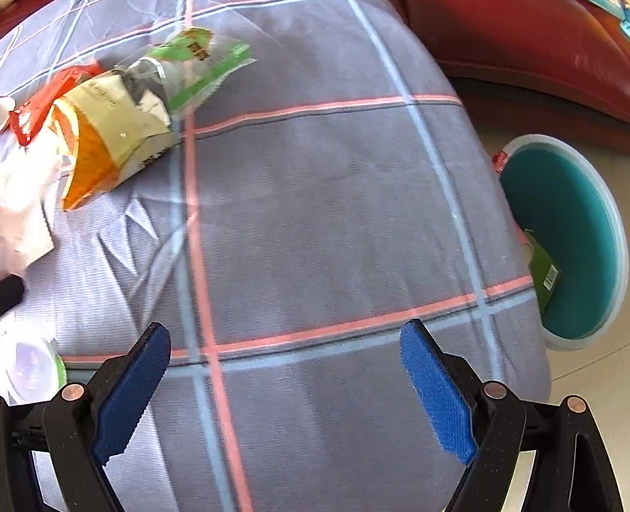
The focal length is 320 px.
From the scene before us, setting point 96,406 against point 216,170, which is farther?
point 216,170

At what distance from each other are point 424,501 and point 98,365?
0.22 metres

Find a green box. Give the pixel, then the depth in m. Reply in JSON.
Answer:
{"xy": [543, 268], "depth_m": 0.371}

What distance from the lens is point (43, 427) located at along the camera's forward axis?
0.05 metres

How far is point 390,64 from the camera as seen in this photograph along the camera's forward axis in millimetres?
225

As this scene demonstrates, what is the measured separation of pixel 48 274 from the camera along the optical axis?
177mm

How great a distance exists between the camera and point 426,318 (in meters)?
0.18

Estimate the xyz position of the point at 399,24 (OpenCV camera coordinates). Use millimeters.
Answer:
(85, -213, 239)

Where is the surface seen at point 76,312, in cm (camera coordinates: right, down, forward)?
(-15.8, 4.1, 17.2)

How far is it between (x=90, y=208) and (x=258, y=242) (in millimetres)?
131

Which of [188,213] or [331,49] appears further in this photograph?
[331,49]

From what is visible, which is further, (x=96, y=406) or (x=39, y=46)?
(x=39, y=46)

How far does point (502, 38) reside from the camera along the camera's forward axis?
38.5 centimetres

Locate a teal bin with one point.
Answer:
(569,237)

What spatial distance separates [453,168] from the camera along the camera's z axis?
0.665 feet

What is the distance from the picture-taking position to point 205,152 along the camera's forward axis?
0.20 m

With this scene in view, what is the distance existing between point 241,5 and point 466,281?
31.6 cm

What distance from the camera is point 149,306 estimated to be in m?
0.17

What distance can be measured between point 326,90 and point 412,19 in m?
0.32
